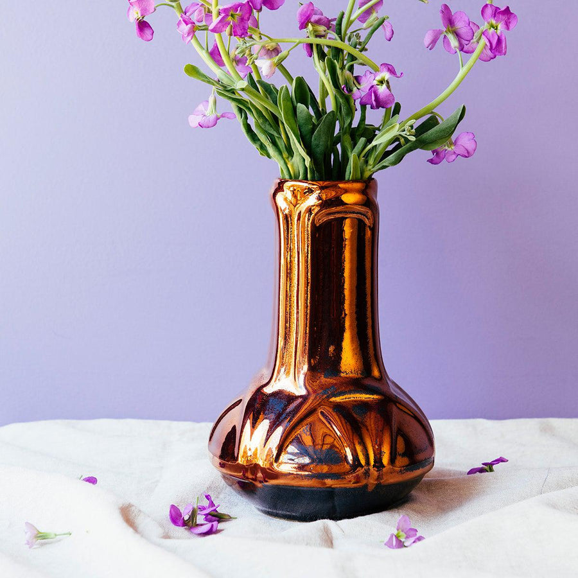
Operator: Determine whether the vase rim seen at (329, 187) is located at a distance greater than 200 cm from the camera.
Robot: No.
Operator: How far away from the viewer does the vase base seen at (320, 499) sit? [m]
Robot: 0.765 m.
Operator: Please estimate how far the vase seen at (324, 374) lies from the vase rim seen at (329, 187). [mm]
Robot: 125 mm.
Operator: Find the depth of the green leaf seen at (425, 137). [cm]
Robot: 78.7 cm.
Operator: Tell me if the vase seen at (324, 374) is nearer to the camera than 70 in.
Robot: Yes.
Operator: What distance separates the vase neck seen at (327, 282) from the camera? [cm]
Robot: 78.0 cm.
